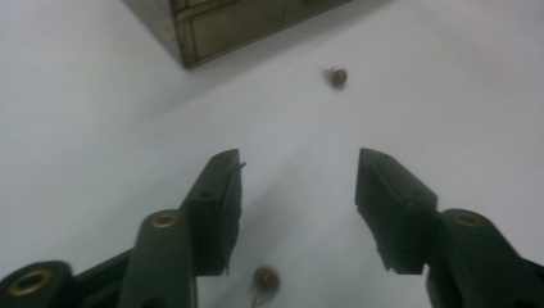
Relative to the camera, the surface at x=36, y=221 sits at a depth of 12 cm.
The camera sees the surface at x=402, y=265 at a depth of 7 cm.
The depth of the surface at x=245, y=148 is 15 cm.
